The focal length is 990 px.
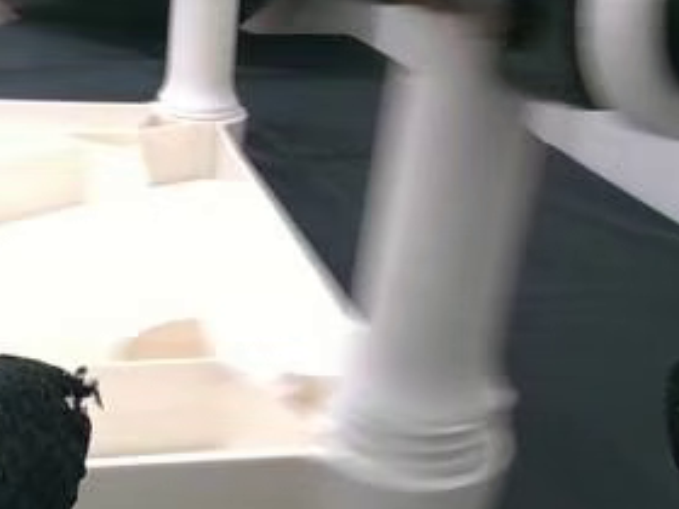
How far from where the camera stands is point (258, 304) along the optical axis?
0.34 metres

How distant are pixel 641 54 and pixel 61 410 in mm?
122

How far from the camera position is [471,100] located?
214 millimetres

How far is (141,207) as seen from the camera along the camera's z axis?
0.43m

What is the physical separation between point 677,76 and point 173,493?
0.15m

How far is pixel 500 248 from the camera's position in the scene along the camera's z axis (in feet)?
0.77

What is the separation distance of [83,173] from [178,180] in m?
0.06

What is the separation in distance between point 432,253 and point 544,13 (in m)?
0.07

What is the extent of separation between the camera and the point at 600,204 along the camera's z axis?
1.913 feet

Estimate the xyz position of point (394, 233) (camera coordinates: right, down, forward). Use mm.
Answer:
(13, -4, 236)

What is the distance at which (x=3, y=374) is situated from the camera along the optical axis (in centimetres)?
8.9

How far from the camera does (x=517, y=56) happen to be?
19.8 centimetres

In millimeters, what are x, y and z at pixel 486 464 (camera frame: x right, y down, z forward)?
(38, 55, 254)

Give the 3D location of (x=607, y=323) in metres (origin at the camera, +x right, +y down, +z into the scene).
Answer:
(0.118, 0.031, 0.437)

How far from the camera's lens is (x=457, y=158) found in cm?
22.0

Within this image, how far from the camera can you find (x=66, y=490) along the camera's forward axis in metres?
0.09

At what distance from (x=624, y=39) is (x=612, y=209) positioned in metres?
0.42
